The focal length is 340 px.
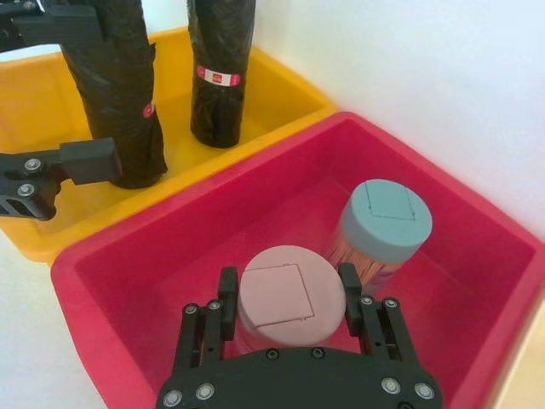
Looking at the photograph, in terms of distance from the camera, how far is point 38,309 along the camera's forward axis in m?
0.205

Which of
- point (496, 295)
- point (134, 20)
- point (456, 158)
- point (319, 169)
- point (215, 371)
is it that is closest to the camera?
point (215, 371)

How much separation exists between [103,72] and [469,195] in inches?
9.60

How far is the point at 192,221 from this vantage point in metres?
0.200

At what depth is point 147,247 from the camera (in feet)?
0.612

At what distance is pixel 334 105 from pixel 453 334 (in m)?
0.192

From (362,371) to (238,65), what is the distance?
0.741 feet

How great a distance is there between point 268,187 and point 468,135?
144mm

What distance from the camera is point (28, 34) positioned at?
0.145 metres

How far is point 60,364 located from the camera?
0.191 metres

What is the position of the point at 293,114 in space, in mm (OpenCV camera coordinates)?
(17, -80, 299)

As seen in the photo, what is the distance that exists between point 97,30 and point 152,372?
18.4cm

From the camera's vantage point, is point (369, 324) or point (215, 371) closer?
point (215, 371)

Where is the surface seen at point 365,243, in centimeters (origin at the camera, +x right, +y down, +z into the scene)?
(5.0, 2.1, 18.4)

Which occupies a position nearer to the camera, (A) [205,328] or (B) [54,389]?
(A) [205,328]

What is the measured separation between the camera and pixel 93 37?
0.522 ft

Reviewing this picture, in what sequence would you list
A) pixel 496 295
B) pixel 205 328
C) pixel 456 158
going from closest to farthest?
1. pixel 205 328
2. pixel 496 295
3. pixel 456 158

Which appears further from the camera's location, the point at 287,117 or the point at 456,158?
the point at 287,117

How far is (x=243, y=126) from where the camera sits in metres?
0.331

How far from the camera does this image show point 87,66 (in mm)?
181

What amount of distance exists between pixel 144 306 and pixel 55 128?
0.590ft

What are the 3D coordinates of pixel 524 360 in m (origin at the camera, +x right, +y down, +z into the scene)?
(0.171, 0.107, 0.226)

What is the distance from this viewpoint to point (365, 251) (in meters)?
0.188
